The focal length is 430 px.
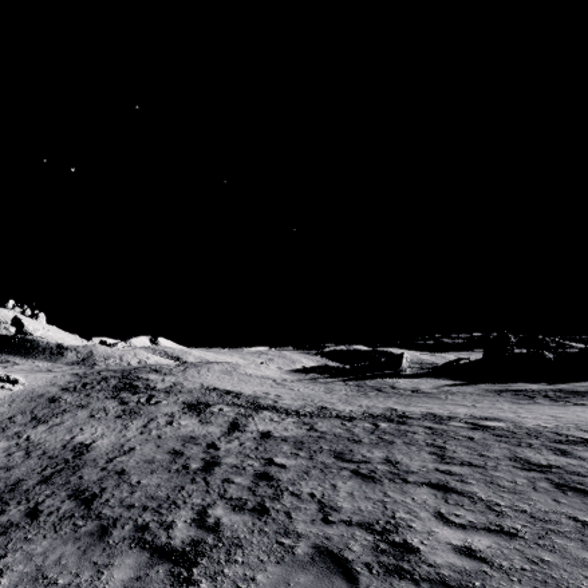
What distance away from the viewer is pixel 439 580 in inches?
205

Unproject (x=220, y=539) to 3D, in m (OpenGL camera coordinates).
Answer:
(-1.22, -4.08, -6.53)

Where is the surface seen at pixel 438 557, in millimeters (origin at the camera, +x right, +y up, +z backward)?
(2044, -3775, -5815)

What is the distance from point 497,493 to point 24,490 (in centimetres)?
1094

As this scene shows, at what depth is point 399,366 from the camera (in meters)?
48.8

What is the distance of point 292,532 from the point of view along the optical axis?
6.73 m

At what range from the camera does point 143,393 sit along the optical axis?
26316 millimetres

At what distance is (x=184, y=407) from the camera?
72.0ft

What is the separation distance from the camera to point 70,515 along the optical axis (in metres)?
7.90

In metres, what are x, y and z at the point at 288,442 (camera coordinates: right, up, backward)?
(-0.20, -5.12, -13.98)

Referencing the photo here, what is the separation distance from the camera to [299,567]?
219 inches

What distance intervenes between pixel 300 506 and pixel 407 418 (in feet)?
40.4

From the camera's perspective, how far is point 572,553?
5976 mm

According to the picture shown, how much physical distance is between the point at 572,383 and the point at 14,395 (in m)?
41.0

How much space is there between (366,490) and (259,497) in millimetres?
2268

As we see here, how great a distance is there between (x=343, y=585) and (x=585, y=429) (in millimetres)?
13740

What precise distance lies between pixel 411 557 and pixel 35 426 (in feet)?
59.4

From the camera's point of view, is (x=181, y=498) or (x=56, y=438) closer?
(x=181, y=498)

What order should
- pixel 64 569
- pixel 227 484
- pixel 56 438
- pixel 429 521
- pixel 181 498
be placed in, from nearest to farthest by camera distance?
pixel 64 569, pixel 429 521, pixel 181 498, pixel 227 484, pixel 56 438

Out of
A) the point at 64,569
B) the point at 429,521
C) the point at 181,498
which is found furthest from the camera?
the point at 181,498

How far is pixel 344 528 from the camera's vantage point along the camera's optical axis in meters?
6.85

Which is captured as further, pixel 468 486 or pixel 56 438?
pixel 56 438

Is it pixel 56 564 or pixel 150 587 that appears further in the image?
pixel 56 564
